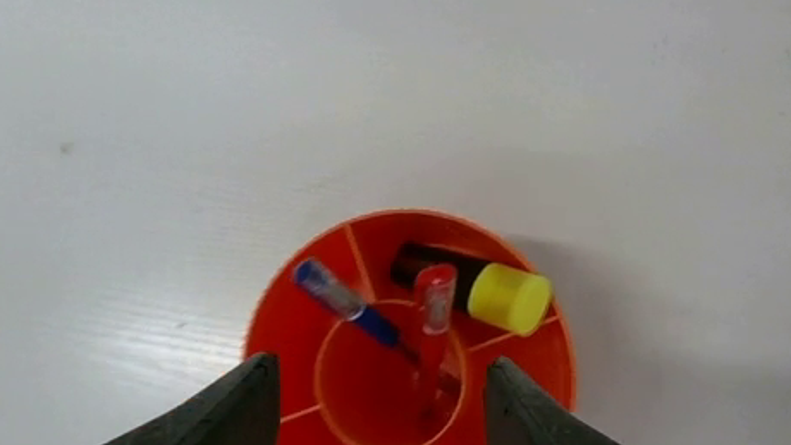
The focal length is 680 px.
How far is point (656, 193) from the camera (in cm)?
37.5
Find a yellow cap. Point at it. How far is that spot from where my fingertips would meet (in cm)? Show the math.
Where the fingertips would meet: at (378, 370), depth ~ 14.9 cm
Yellow cap: at (511, 298), depth ~ 28.4 cm
Forward = object depth - fingertip depth = 28.4 - 14.9 = 13.5 cm
Right of the fingertips ~ 5.0 cm
Down from the fingertips ~ -1.3 cm
Straight-line distance = sqrt(forward**2 + right**2 + down**2) = sqrt(13.5**2 + 5.0**2 + (-1.3)**2) = 14.5 cm
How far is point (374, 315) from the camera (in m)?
0.269
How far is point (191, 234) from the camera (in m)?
0.424
